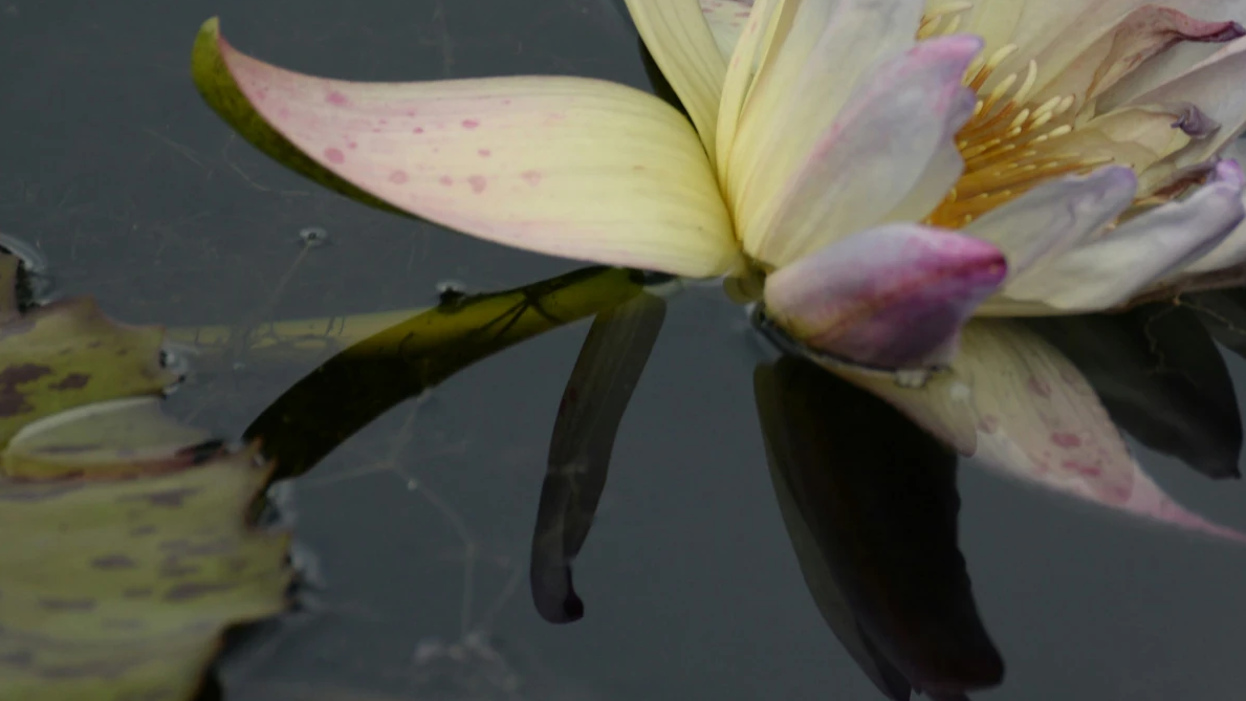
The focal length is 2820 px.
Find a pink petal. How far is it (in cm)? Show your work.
Pixel: (514, 161)
Opposite edges: (243, 93), (725, 211)
Span in pixels = √((725 - 243)² + (211 - 93)²) = 496 px
Physical span ≈ 5.1 cm
Depth = focal length · physical span / span in pixels = 2820 · 5.1 / 496 = 29.0 cm
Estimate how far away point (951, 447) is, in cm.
29.1
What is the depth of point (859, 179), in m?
0.276
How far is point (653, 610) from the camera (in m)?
0.280
